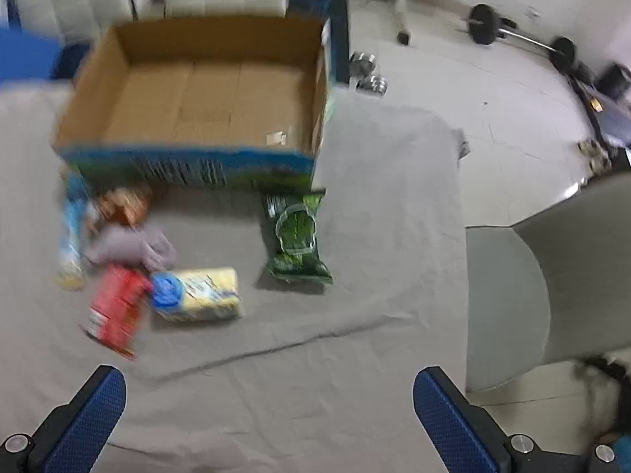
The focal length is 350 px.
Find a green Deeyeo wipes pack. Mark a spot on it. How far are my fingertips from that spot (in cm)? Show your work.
Where the fingertips would meet: at (269, 364), depth: about 12.9 cm
Green Deeyeo wipes pack: at (295, 259), depth: about 43.0 cm
Ahead = object depth - fingertip depth = 43.0 - 12.9 = 30.1 cm
Right of the fingertips: about 3.4 cm
Down from the fingertips: about -4.8 cm
Distance = sqrt(ahead^2 + right^2 + down^2) = sqrt(30.1^2 + 3.4^2 + (-4.8)^2) = 30.7 cm
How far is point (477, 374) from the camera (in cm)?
66.3
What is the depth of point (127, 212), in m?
0.437
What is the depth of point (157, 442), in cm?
39.7
